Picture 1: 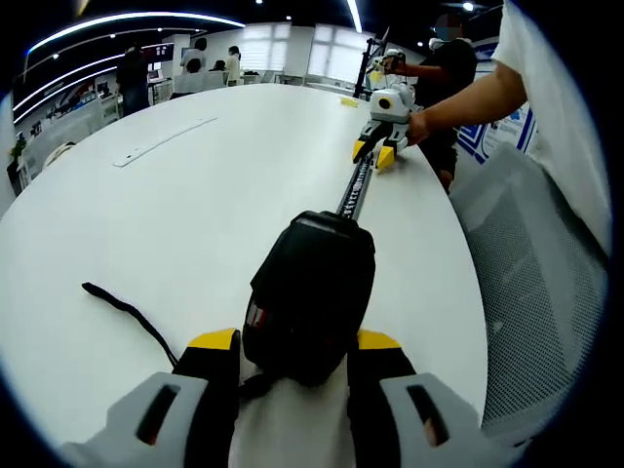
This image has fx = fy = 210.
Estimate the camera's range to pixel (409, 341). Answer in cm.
Around 13 centimeters.
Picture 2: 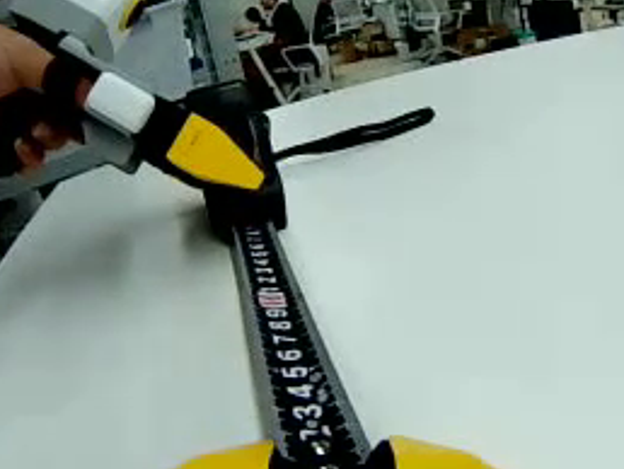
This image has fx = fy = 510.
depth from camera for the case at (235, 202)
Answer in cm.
Around 27 centimeters.
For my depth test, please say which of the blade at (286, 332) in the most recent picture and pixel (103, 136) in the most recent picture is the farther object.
Pixel (103, 136) in the most recent picture.
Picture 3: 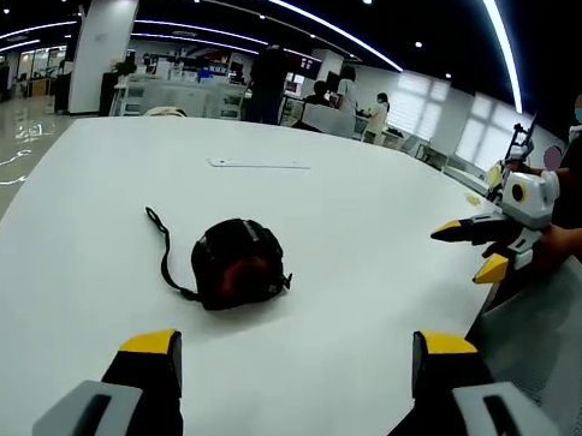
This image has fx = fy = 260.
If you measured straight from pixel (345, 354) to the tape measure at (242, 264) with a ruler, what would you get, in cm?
Around 14 centimeters.
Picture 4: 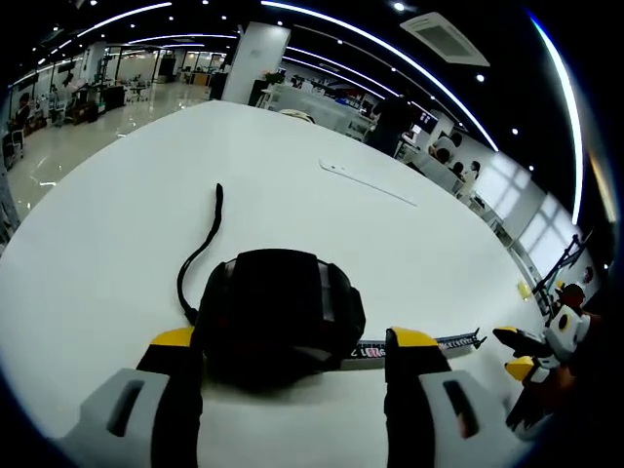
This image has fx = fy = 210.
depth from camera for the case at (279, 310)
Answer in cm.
Around 7 centimeters.
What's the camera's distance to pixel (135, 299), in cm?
Around 11 centimeters.
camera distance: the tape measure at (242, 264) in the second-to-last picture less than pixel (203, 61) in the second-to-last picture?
Yes.
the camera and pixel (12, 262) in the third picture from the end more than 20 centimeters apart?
Yes.
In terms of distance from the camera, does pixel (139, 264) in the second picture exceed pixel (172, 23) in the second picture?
No.
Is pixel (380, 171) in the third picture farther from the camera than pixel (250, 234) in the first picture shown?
Yes.
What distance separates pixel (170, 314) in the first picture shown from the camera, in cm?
Around 12 centimeters.
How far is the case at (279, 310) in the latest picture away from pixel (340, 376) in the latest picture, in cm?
Around 10 centimeters.
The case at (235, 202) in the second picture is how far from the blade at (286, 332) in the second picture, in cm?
Around 11 centimeters.
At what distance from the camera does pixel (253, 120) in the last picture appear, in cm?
Around 57 centimeters.
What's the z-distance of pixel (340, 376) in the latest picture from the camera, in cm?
Around 13 centimeters.
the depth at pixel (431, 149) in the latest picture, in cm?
Around 232 centimeters.
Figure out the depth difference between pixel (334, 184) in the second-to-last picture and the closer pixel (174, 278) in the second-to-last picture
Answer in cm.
Around 41 centimeters.
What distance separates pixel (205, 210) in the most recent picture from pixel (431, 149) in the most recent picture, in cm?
Around 314 centimeters.
